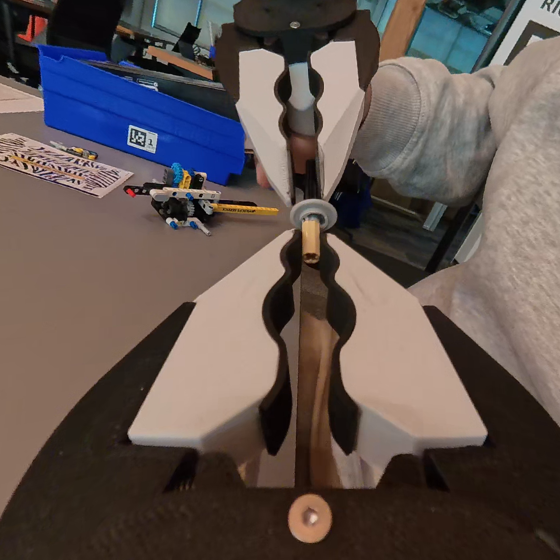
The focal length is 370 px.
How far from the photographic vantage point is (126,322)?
27.3 centimetres

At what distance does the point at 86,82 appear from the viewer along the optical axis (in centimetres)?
52.3

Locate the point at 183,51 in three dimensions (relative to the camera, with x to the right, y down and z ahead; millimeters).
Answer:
(-466, -1151, 1870)

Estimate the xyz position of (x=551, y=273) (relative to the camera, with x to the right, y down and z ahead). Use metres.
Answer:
(0.137, -0.003, 0.170)

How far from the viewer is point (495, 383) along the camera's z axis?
71mm

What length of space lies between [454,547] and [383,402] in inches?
1.00

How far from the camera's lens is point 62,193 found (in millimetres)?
405

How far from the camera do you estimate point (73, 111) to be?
1.801ft

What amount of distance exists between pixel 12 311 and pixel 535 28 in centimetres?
87.9

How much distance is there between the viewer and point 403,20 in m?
2.422

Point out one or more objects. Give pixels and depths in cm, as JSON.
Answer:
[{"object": "partly built lego model", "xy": [186, 199], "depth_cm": 43.2}, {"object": "grey disc", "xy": [312, 211], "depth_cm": 14.6}, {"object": "blue bin", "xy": [144, 113], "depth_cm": 54.3}, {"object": "sticker sheet", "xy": [39, 164], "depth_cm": 44.8}, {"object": "tan pin", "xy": [310, 243], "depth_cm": 13.3}]

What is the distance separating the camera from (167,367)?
0.081m

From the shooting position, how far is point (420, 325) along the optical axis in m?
0.085
